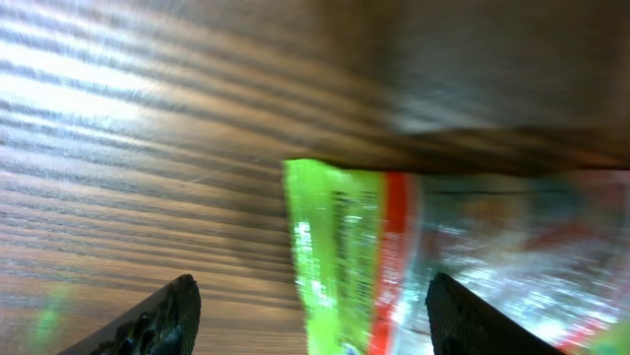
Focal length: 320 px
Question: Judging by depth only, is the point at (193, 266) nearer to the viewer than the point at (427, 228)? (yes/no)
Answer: no

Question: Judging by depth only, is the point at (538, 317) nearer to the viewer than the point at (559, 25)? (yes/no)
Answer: no

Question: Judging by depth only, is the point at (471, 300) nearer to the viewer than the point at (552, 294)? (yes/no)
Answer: yes

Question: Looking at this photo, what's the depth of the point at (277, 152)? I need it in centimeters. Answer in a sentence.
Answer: Its depth is about 8.9 cm.

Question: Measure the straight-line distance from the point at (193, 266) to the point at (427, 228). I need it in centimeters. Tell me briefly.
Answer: Close to 8.8 cm.

